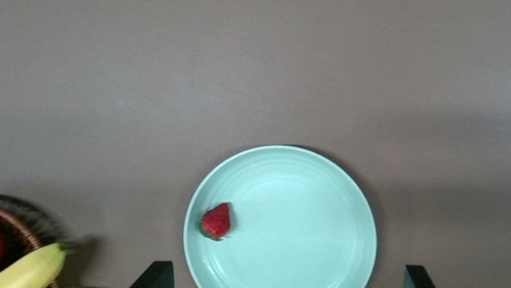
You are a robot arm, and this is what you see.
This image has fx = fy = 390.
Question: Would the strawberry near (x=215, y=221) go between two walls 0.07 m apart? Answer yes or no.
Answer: yes

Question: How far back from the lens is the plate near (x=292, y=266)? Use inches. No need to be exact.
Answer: The plate near (x=292, y=266) sits about 17 in away.

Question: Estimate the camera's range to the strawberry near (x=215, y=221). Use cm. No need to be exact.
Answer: It's 40 cm away.

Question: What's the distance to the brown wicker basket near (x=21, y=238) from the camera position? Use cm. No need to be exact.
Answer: Close to 42 cm.

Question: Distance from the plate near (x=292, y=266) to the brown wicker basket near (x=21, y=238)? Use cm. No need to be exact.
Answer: Approximately 29 cm.

